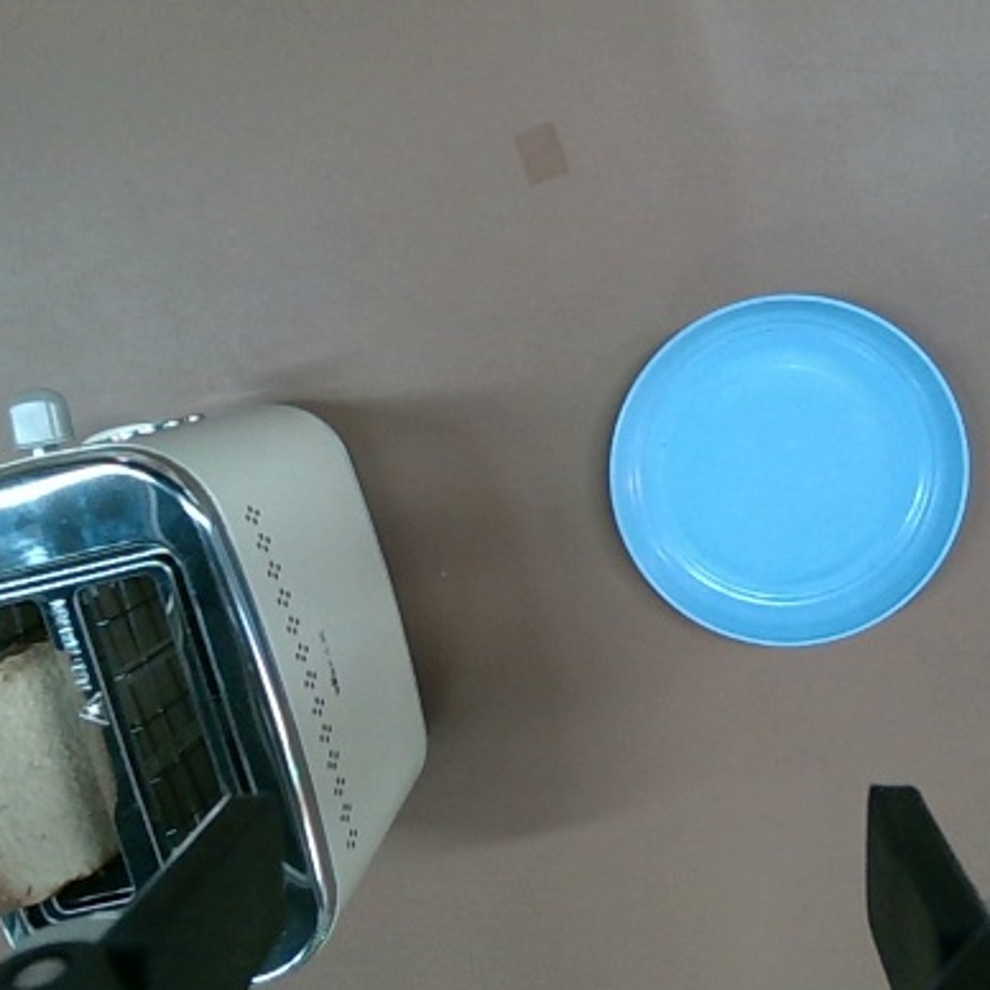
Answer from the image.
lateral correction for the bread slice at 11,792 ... left
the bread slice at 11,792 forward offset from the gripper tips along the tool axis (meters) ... 0.222
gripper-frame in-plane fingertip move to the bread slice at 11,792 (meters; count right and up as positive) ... [-0.245, -0.102]
